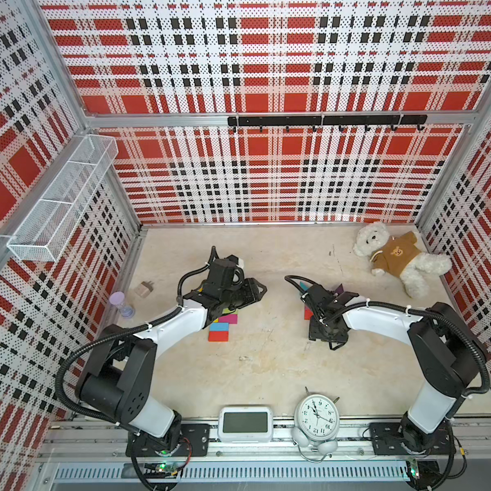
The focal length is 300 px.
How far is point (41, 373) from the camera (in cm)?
74.8
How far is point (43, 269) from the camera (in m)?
0.765
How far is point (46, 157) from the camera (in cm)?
77.5
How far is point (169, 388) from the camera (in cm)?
83.6
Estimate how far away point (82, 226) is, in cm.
92.7
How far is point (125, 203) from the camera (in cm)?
115.2
